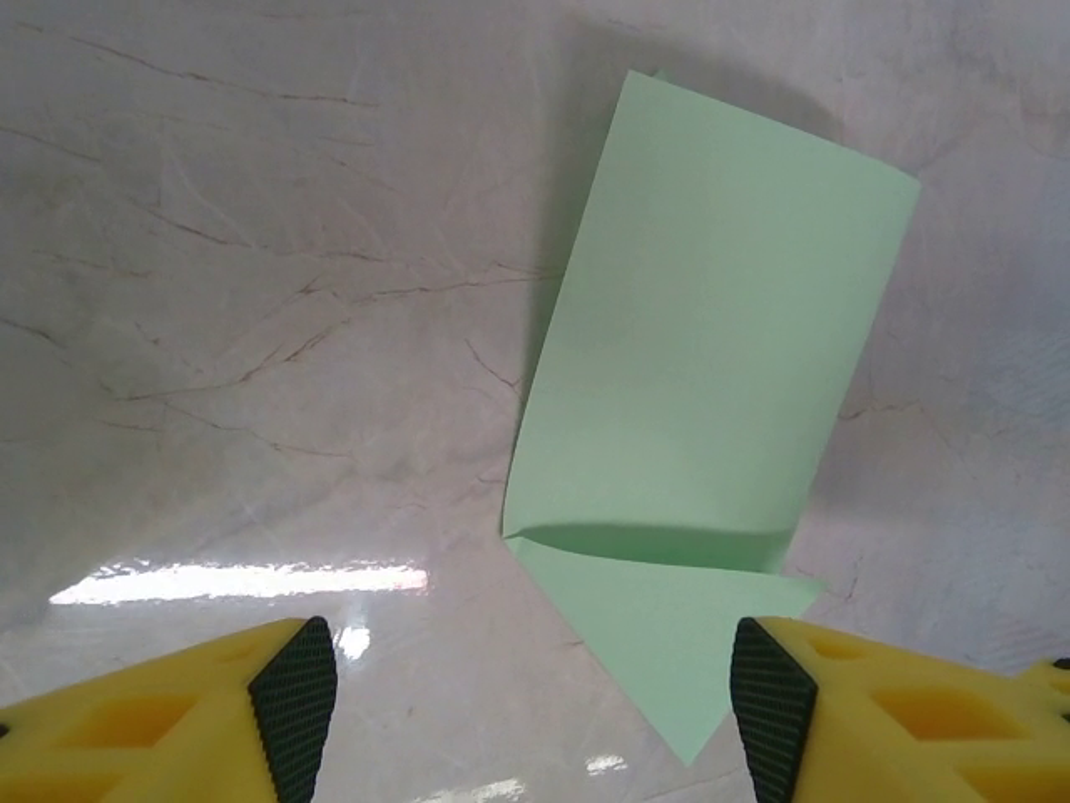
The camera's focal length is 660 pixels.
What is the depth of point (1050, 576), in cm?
43.2
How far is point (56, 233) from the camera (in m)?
0.094
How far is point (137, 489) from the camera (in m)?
0.109
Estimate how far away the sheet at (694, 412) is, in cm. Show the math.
True size ≈ 16.3 cm
Endpoints: (621, 687), (773, 121)
Size in pixels = √((773 - 621)² + (687 - 121)²) = 586 px
Depth = focal length · true size / size in pixels = 660 · 16.3 / 586 = 18.4 cm
